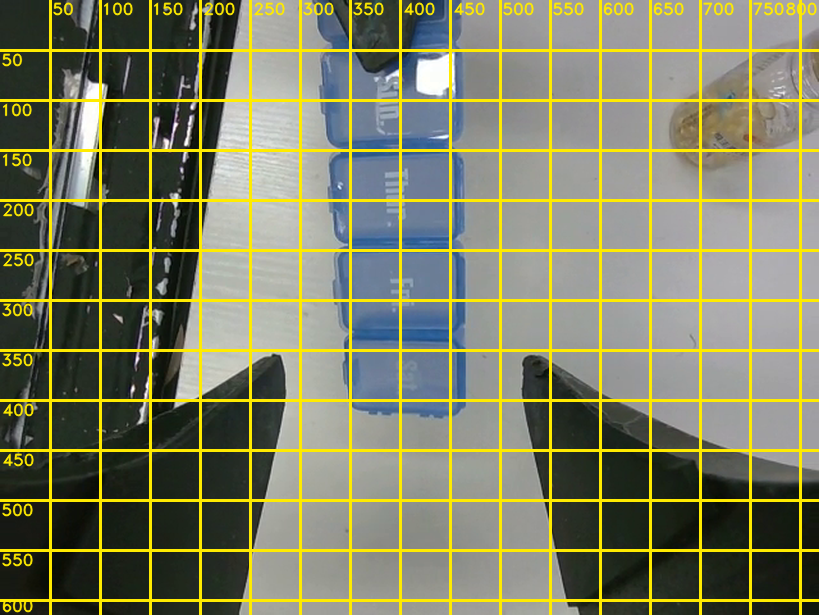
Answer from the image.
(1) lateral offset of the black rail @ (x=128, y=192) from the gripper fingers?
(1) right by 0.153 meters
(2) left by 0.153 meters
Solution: 2
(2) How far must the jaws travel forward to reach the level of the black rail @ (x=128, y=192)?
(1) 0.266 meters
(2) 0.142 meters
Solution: 2
